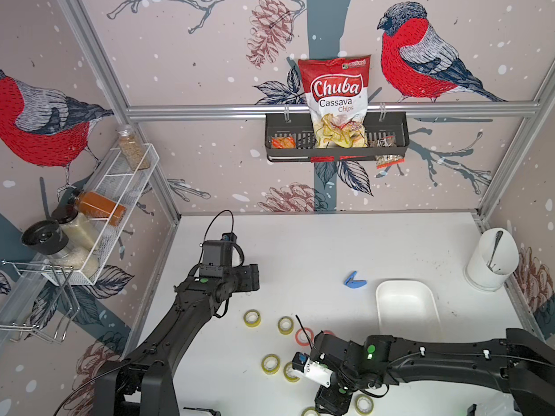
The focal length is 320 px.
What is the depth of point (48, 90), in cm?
70.4
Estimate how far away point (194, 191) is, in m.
1.20
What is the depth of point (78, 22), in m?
0.75
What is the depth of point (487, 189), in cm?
119.6
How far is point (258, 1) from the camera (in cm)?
77.2
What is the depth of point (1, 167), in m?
0.60
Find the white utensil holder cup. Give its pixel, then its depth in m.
(492, 260), 0.976 m
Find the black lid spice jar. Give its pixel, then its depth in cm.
(46, 237), 59.0 cm
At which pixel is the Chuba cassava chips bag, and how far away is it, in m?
(336, 88), 0.817 m
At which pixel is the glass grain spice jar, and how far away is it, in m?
(134, 153), 0.866 m
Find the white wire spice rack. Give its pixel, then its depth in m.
(110, 201), 0.749 m
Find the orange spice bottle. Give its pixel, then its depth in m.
(98, 206), 0.731 m
